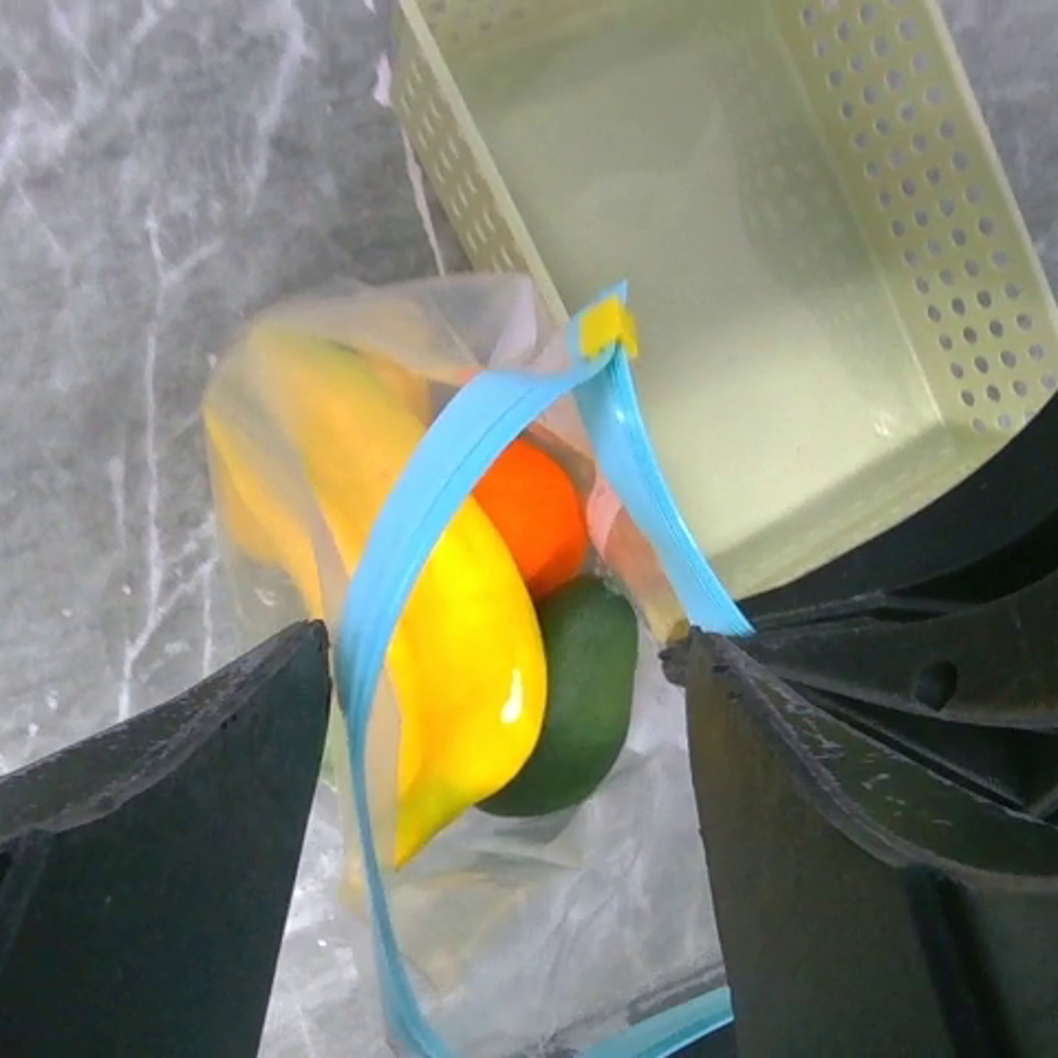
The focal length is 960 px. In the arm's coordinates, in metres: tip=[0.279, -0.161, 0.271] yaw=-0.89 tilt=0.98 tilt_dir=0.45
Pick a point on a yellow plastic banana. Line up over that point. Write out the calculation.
Yellow plastic banana: at (466, 662)
Where the gripper would land: (329, 606)
Error right in the picture ≈ 0.021 m
Error up in the picture ≈ -0.011 m
Picture right, in the arm's axes = (cos(yaw), sin(yaw)) = (cos(-0.89), sin(-0.89)) = (0.629, -0.777)
Picture up, in the arm's axes = (-sin(yaw), cos(yaw)) = (0.777, 0.629)
Move = error right × picture right + error up × picture up = 0.021 × (0.629, -0.777) + (-0.011) × (0.777, 0.629) = (0.005, -0.023) m
Target = tip + move = (0.279, -0.161) + (0.005, -0.023) = (0.284, -0.184) m
Distance to move = √(0.005² + (-0.023)²) = 0.024 m
Lined up before the move (within 0.02 m)? 0.024 ≥ 0.02, so no
